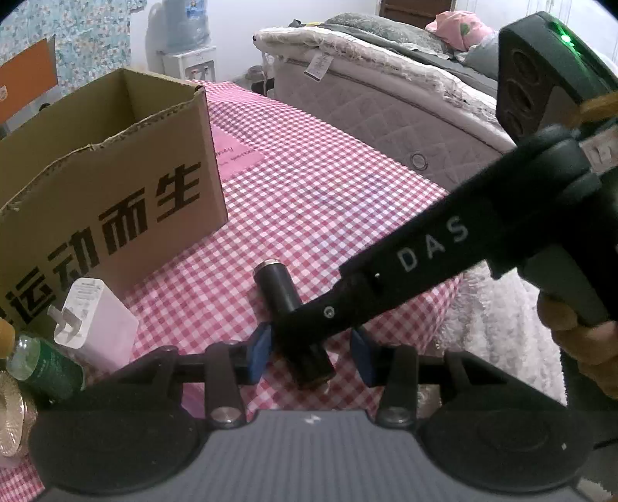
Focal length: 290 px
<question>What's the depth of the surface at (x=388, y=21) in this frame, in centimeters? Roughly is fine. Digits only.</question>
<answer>62</answer>
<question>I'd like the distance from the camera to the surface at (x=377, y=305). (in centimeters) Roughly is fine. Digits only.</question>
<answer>9</answer>
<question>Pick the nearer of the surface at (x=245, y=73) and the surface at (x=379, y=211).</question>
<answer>surface at (x=379, y=211)</answer>
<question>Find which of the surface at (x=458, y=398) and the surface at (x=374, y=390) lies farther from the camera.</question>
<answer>surface at (x=374, y=390)</answer>
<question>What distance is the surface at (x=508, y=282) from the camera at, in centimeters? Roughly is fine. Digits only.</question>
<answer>21</answer>
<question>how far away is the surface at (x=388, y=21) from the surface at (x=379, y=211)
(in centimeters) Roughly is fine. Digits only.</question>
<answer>80</answer>
